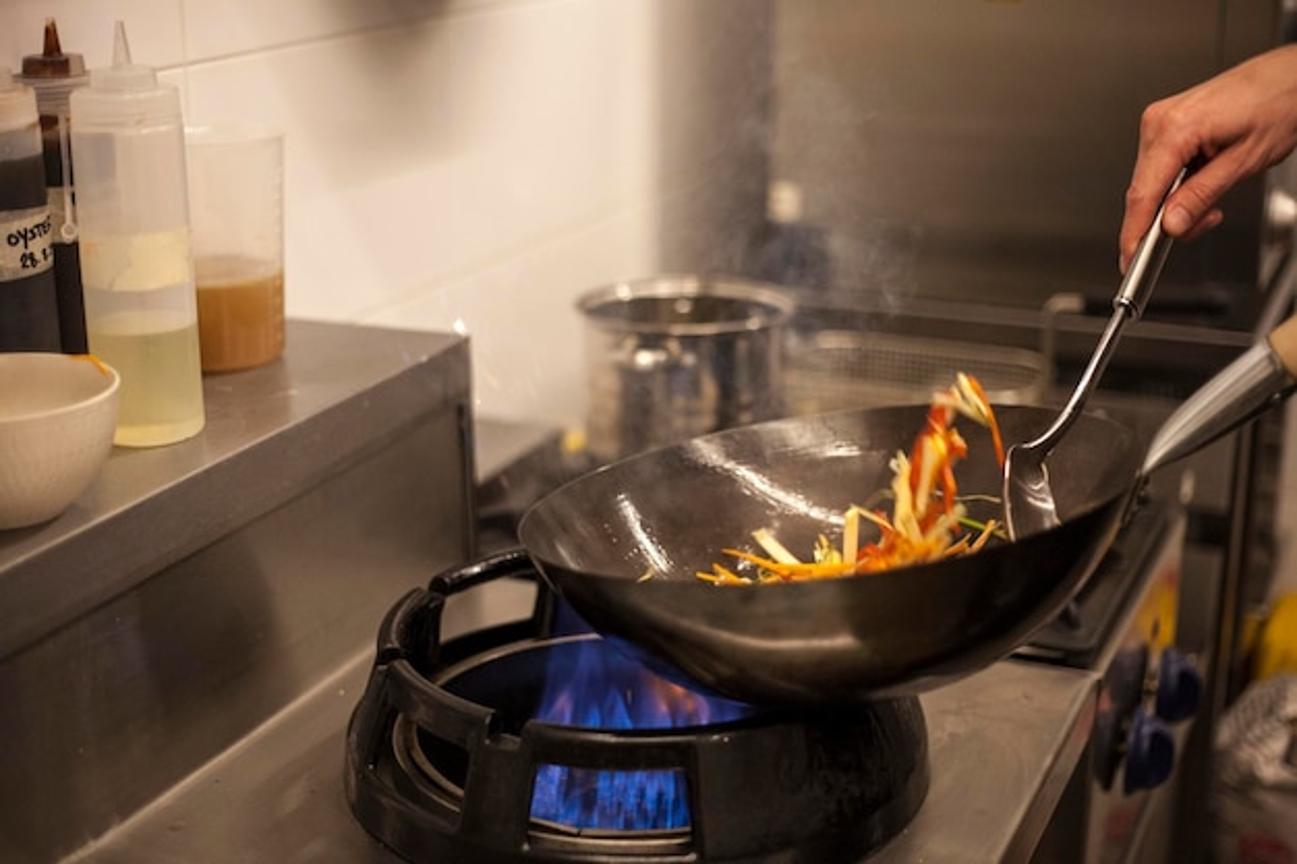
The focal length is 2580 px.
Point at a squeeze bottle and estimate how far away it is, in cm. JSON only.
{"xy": [137, 245], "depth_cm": 158.5}
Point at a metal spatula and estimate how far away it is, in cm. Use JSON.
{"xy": [1032, 456], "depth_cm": 159.3}
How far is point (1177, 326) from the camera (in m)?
2.659
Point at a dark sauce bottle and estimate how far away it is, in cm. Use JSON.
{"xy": [56, 164], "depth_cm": 159.6}
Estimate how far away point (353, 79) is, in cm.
215.9
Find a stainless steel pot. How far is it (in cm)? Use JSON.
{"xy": [680, 359], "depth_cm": 232.7}
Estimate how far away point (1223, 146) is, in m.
1.742
